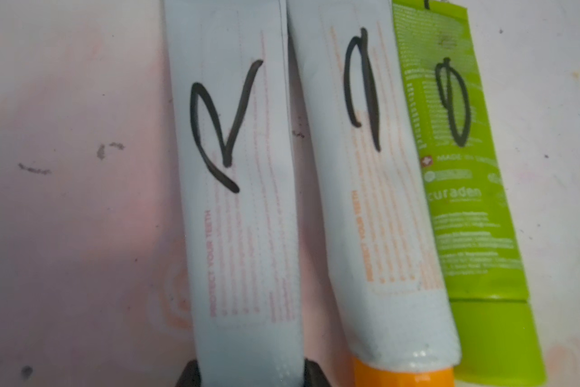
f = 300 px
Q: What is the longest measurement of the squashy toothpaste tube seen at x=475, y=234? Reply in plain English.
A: Estimated 5.4 inches.
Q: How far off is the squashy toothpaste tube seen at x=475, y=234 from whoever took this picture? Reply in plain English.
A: That's 3.8 inches.
